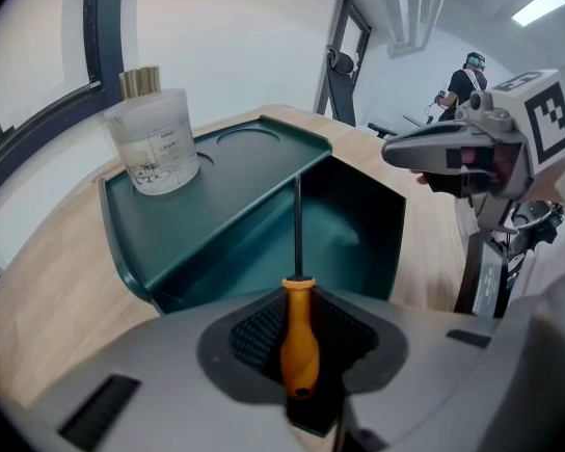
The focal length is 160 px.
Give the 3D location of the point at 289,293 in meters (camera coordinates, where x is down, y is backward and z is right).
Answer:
(0.050, -0.112, 0.005)

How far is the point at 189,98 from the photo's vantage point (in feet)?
1.72

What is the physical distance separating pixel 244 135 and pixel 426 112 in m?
2.86

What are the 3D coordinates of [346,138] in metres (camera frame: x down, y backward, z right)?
(-0.260, -0.404, 0.189)

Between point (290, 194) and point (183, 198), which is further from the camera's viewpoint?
point (290, 194)

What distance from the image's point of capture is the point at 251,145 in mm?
172

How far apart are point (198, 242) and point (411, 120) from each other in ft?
8.80

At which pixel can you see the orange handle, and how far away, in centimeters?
(298, 347), 10.5 centimeters

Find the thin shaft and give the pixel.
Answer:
(296,222)

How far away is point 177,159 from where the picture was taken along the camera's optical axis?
0.11m

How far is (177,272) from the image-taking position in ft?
0.28

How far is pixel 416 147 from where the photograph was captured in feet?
0.34

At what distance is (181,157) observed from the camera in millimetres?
108

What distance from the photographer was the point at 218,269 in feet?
0.48

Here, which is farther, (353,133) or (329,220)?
(353,133)

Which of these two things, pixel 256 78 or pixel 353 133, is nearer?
pixel 353 133

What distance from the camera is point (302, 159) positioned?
16.3cm

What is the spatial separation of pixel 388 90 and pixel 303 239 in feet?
8.73

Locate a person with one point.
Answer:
(466, 76)

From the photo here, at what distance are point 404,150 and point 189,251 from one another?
19.5 cm
